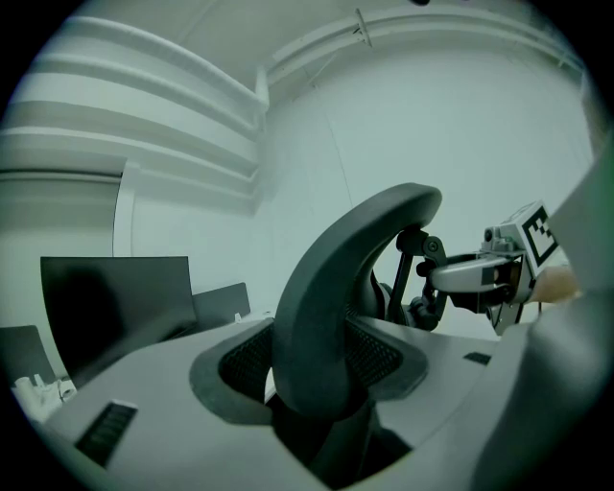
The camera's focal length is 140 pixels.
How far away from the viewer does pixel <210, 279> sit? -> 82.0cm or so.
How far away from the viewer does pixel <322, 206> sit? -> 101.2cm or so.
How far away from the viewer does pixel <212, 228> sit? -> 88.4cm or so.
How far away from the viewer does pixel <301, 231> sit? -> 109.0cm or so.
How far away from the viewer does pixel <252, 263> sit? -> 115.1cm or so.
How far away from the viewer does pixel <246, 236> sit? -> 113.2cm or so.
